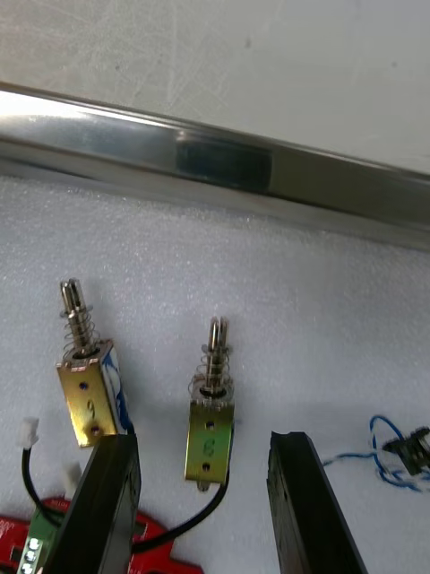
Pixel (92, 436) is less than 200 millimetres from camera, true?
Yes.
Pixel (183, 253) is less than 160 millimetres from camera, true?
Yes.
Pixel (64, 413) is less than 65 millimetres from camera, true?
No.
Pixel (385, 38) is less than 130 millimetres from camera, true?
Yes.
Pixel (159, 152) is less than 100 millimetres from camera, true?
Yes.
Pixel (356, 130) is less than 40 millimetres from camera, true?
No.
